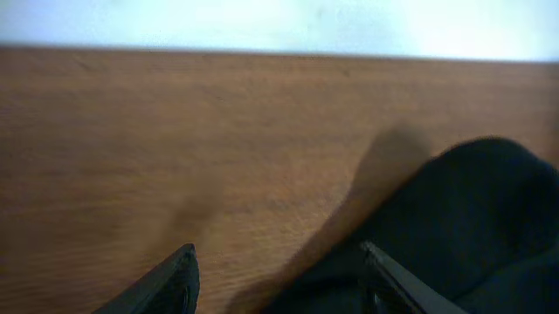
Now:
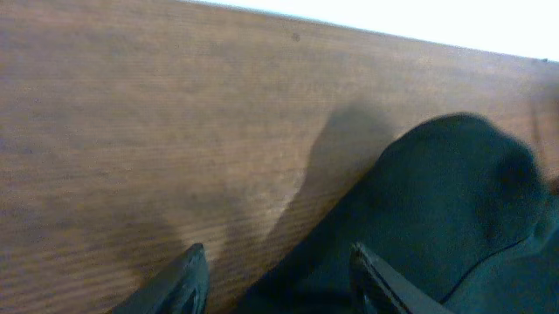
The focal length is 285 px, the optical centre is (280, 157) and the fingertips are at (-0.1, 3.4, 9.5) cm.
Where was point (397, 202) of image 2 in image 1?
[426, 211]
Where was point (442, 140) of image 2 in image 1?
[472, 162]
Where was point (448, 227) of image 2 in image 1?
[472, 234]
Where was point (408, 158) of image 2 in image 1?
[439, 175]
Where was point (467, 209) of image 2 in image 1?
[491, 220]
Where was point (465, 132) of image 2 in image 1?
[495, 154]
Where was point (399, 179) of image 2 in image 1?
[430, 192]
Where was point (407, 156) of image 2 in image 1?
[438, 174]
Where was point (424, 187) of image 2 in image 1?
[454, 198]
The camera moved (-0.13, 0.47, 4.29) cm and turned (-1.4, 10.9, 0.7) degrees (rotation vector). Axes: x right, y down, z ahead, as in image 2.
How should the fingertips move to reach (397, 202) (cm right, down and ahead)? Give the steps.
Match in image 1: (426, 211)
Lens distortion: small
Corrected for the turn = (426, 211) rotated by (1.4, -10.9, -0.7) degrees = (363, 199)
Shift in x = 363 - 397 = -34 px
Pixels from centre = 363 - 280 = 83 px
Depth = (focal length · move right - pixels from centre · move ahead) / shift = (285 · (-0.13) - 83 · 4.29) / (-34) = (-37.05 - 356.07) / (-34) = -393.12 / (-34) = 11.6 cm
Right of the camera = (x - centre x) · depth / focal length = (397 - 280) · 11.6 / 285 = 4.8 cm
Down from the camera = (y - centre y) · depth / focal length = (202 - 157) · 11.6 / 285 = 1.8 cm
From the fingertips = (right, down, depth) - fingertips = (4.8, 1.8, 11.6) - (-0.1, 3.4, 9.5) = (4.9, -1.6, 2.1) cm
Would the fingertips close on that exact spot? no
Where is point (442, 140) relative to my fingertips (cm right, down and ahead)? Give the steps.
Match in image 1: (472, 162)
Lens distortion: small
Corrected for the turn = (472, 162) rotated by (1.4, -10.9, -0.7) degrees = (401, 153)
Shift in x = 401 - 442 = -41 px
Pixels from centre = 401 - 280 = 121 px
Depth = (focal length · move right - pixels from centre · move ahead) / shift = (285 · (-0.13) - 121 · 4.29) / (-41) = (-37.05 - 519.09) / (-41) = -556.14 / (-41) = 13.6 cm
Right of the camera = (x - centre x) · depth / focal length = (442 - 280) · 13.6 / 285 = 7.7 cm
Down from the camera = (y - centre y) · depth / focal length = (140 - 157) · 13.6 / 285 = -0.8 cm
From the fingertips = (right, down, depth) - fingertips = (7.7, -0.8, 13.6) - (-0.1, 3.4, 9.5) = (7.8, -4.2, 4.1) cm
Would the fingertips close on that exact spot? no
